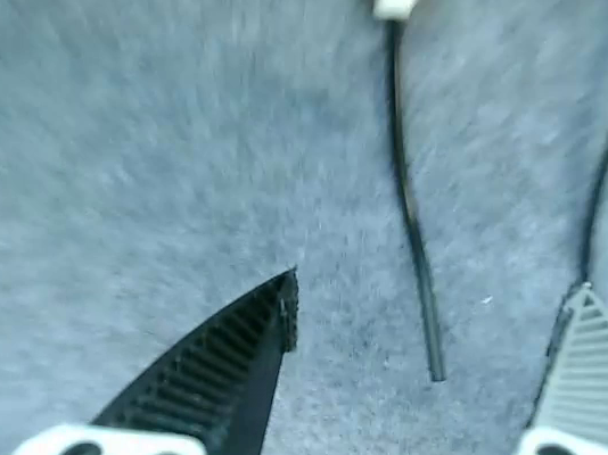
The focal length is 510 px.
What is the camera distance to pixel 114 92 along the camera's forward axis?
0.185 m

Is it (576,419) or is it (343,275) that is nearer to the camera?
(576,419)

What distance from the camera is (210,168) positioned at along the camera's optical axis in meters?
0.191

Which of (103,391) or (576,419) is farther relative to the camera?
(103,391)

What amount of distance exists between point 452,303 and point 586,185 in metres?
0.062

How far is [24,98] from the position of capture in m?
0.191

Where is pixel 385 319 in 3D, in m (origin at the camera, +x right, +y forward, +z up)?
(0.032, 0.202, -0.036)

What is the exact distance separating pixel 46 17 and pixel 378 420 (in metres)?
0.199

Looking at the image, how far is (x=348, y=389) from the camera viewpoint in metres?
0.217

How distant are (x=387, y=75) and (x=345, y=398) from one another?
13.3cm

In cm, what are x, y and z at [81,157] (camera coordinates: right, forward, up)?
(-8.4, 19.7, 2.6)

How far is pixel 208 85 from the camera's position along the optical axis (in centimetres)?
17.8

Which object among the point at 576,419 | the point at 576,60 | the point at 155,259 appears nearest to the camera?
the point at 576,419

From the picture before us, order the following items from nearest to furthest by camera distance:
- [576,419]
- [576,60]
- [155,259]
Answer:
1. [576,419]
2. [576,60]
3. [155,259]

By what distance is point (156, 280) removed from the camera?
0.700ft

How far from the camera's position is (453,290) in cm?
19.3

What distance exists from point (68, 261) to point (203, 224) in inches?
2.43

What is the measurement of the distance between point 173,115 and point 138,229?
4.9cm

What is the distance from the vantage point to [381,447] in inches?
8.87

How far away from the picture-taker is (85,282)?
8.62 inches

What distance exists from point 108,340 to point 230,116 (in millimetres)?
117

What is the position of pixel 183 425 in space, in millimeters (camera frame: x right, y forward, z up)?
(-20, 86, -32)

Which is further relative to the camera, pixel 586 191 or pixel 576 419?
pixel 586 191
